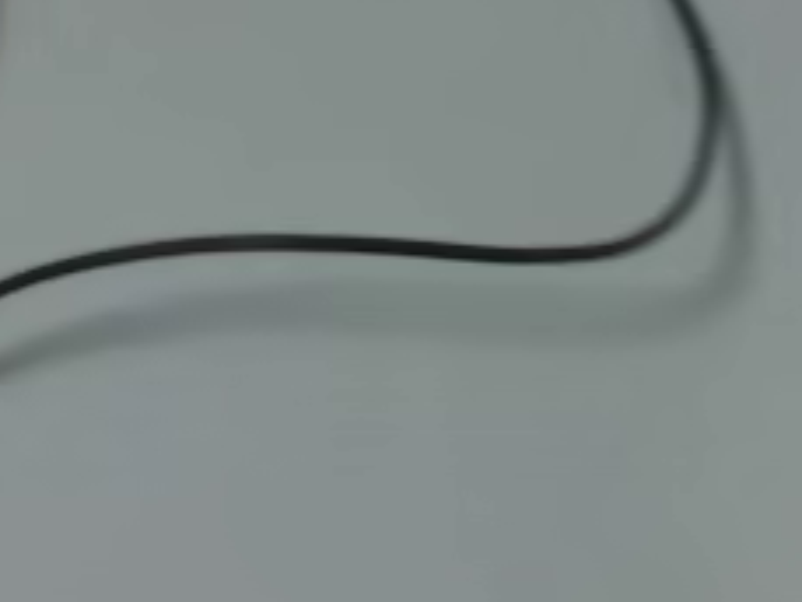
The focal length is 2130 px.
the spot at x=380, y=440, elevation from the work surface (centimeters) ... 0.0
